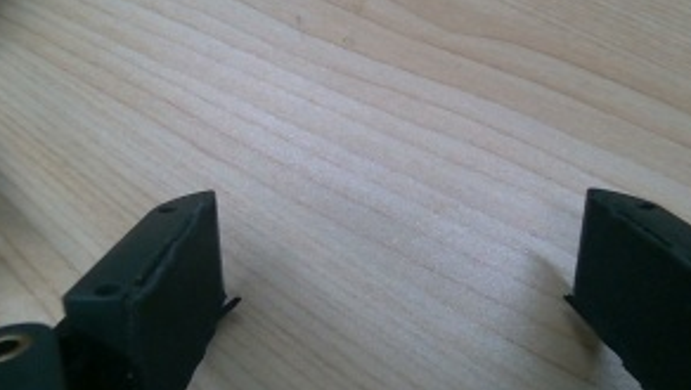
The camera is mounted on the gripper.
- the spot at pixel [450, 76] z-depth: 134 mm.
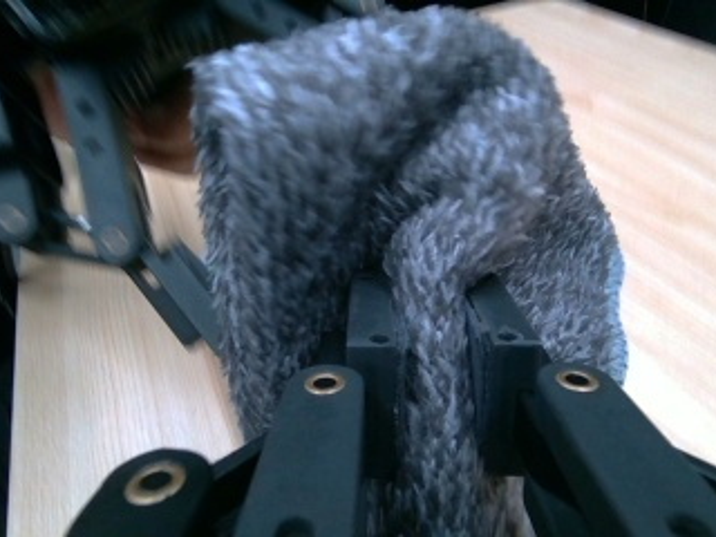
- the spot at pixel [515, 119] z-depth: 85 mm.
